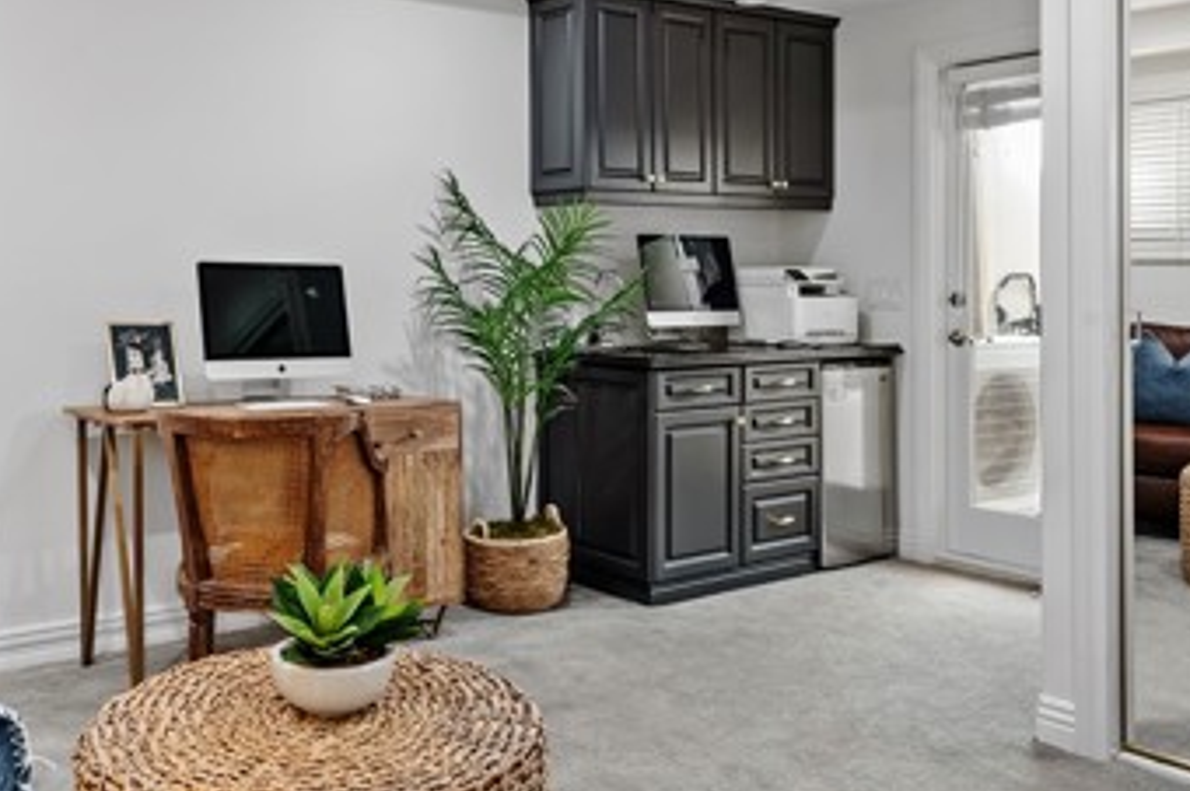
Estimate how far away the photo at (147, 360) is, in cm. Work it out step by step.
Opposite edges: (156, 322), (156, 402)
Actual span ≈ 25.5 cm
Span in pixels = 402 - 322 = 80 px
Focal length ≈ 1180 px
Depth = focal length · actual span / span in pixels = 1180 · 25.5 / 80 = 376.1 cm
